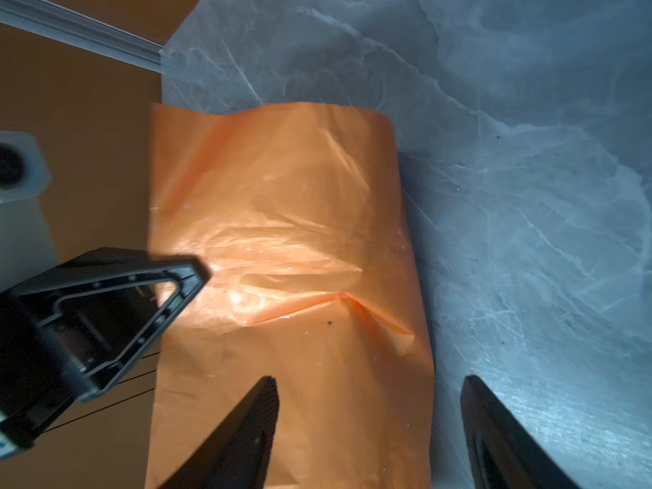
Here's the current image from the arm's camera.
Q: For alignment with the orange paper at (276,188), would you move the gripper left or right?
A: left
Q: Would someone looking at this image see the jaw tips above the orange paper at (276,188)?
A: no
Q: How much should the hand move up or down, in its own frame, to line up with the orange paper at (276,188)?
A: 3.8 cm up
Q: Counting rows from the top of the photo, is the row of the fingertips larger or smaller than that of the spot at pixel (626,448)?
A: smaller
